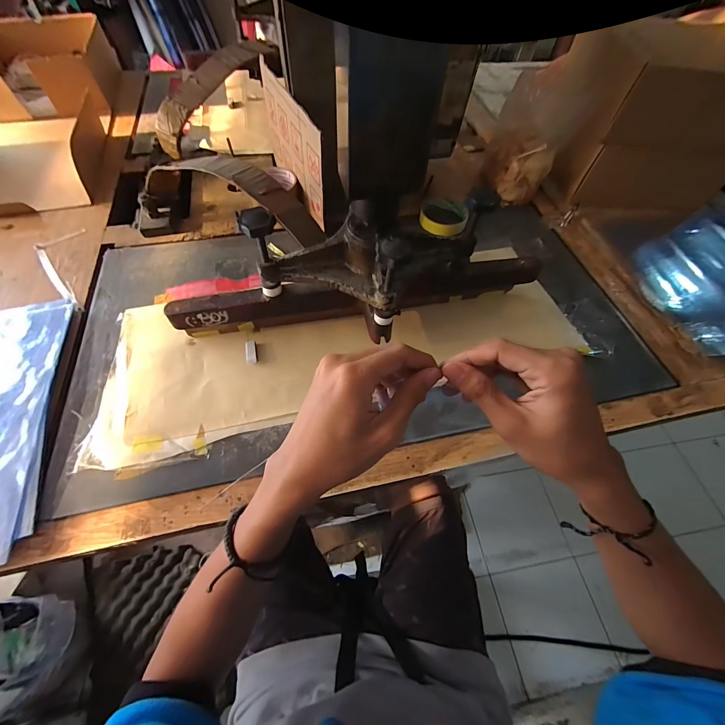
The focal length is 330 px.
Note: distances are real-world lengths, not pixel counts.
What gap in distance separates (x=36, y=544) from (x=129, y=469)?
93 mm

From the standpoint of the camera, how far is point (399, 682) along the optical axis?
391mm

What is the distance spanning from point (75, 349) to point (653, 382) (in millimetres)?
738

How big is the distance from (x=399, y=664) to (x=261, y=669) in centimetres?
18.9

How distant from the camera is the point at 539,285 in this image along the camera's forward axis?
0.505 metres

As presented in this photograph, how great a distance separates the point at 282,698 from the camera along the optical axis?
1.327ft

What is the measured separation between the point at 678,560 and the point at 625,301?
1.267 ft

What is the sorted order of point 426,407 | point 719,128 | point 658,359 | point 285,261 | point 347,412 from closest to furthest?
point 347,412 < point 285,261 < point 426,407 < point 658,359 < point 719,128

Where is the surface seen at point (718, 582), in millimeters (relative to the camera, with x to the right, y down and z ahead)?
(1343, 832, 1240)

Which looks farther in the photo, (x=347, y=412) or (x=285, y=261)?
(x=285, y=261)

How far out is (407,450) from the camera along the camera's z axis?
37.1 centimetres

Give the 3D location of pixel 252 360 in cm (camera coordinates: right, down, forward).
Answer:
(-13.7, -0.3, 41.0)

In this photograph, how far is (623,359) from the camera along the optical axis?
1.446 ft

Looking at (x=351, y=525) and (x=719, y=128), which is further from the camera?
(x=351, y=525)

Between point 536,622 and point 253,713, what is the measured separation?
3.073 feet

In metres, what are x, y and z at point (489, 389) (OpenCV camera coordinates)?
(0.087, 0.019, 0.225)

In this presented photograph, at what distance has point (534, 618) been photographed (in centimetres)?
98.5

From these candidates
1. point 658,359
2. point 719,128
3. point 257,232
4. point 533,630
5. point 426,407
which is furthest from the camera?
point 533,630

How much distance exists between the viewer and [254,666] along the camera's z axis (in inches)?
17.85

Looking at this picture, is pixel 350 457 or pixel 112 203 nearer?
pixel 350 457

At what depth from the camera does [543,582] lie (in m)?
1.004

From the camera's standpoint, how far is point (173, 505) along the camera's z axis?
1.085 feet

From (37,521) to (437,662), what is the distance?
480 mm
